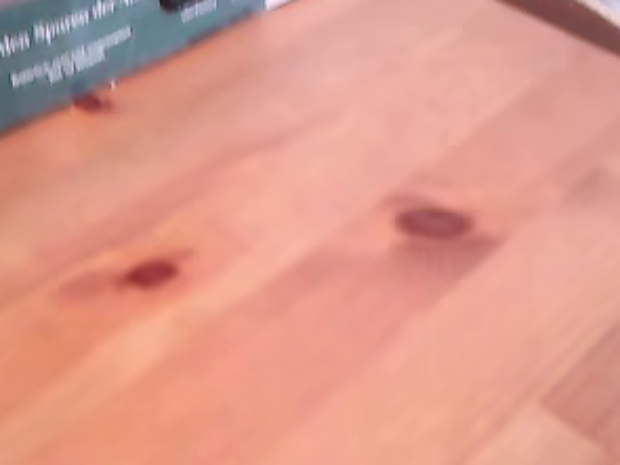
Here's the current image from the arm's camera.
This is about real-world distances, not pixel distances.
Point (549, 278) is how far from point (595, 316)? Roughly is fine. 2 centimeters.
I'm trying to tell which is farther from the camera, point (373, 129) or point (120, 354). Point (373, 129).
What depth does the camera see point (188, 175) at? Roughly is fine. 37 centimeters.
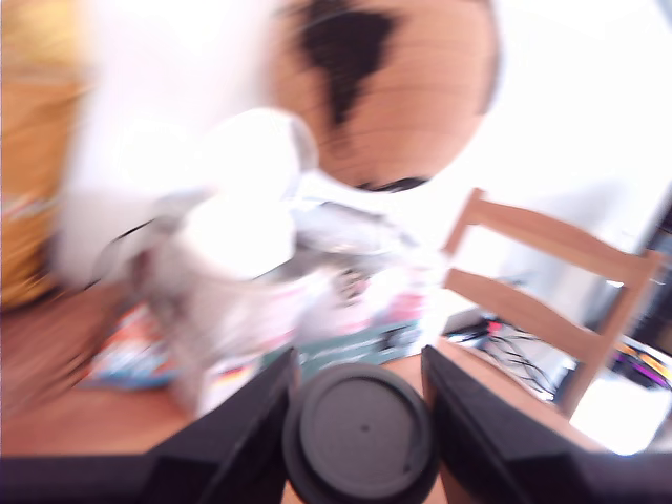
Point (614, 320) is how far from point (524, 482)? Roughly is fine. 53 centimeters.
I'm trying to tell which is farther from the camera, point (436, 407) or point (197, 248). Point (197, 248).
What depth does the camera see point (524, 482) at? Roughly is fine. 7 centimeters.
